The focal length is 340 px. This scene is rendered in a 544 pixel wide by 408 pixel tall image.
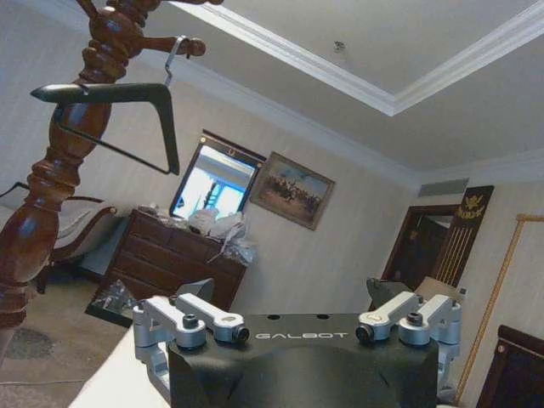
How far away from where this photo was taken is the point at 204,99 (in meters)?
3.586

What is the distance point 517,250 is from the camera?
237.5 cm

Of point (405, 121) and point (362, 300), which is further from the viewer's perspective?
point (362, 300)

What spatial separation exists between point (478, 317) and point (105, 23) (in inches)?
111.09

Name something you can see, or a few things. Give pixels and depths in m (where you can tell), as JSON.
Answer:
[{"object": "black clothes hanger", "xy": [115, 94]}, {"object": "wooden coat stand", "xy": [51, 188], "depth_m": 0.561}]

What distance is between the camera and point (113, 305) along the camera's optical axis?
2.734m

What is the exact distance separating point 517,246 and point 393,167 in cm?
178.7

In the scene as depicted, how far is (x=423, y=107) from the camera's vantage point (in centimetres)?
258.2

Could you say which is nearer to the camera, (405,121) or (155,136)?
(405,121)

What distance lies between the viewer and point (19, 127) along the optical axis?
3.274 m

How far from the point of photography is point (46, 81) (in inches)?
129.88

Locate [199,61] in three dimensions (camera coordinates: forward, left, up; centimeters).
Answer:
(340.9, 75.9, 150.2)

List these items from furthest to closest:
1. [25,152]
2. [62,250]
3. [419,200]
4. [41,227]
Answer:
[419,200] → [25,152] → [62,250] → [41,227]

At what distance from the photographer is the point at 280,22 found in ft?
8.105

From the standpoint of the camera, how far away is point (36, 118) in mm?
3305

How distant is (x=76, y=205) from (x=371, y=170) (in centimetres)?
315.0

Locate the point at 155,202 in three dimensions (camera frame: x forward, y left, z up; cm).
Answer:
(349.8, 123.0, 6.0)

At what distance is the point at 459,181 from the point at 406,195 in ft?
2.478
